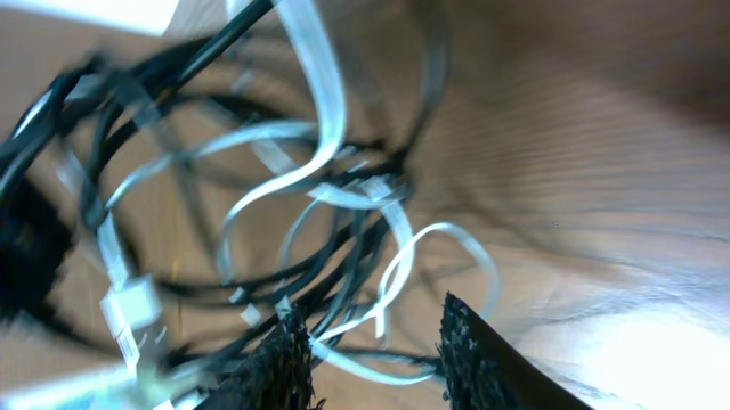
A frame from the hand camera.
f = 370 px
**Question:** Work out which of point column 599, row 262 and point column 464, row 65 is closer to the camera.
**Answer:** point column 599, row 262

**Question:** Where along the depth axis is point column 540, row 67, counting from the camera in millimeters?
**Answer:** 184 mm

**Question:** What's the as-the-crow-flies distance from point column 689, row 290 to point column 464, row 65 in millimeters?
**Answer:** 154 mm

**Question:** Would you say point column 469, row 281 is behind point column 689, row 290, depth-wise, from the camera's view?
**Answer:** yes

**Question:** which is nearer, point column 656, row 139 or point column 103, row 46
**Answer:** point column 656, row 139

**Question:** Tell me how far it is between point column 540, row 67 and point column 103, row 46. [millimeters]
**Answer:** 1000 mm

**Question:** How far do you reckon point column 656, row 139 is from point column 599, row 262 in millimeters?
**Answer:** 57 mm

